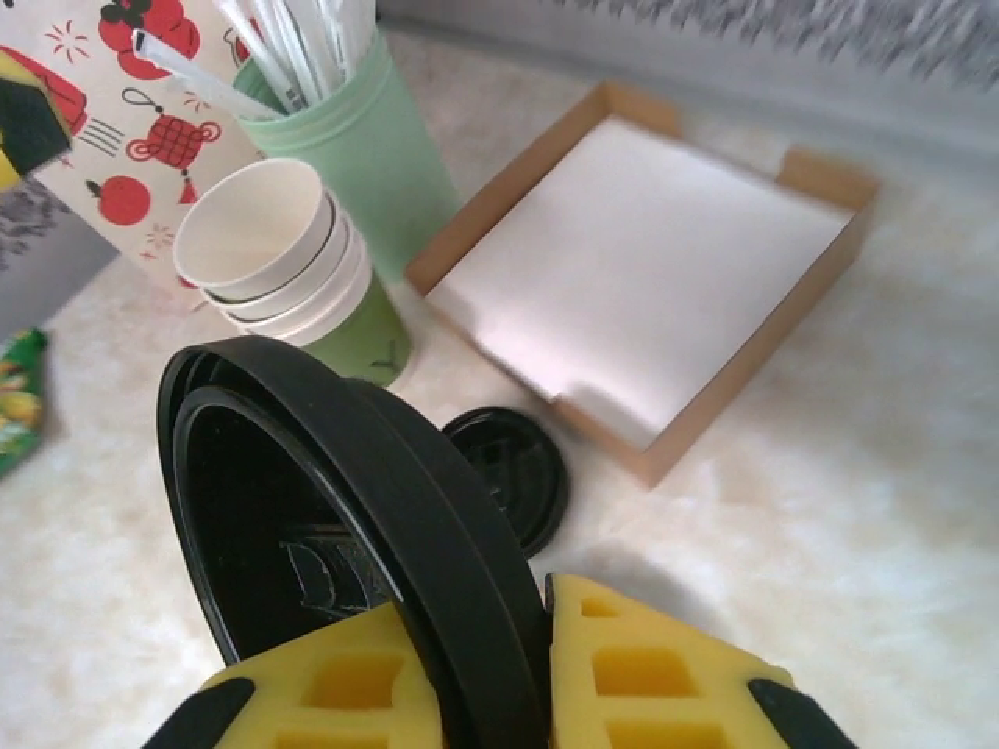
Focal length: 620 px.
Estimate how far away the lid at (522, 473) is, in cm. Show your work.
Physical span ~ 8.0 cm
Endpoints: (480, 409), (557, 525)
Apparent span = sqrt((557 - 480)**2 + (525 - 409)**2) = 139 px
Distance from the camera = focal length * physical span / apparent span = 620 * 8.0 / 139 = 35.7 cm
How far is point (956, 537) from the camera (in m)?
0.30
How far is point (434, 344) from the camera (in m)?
0.45
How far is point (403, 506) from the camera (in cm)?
6.0
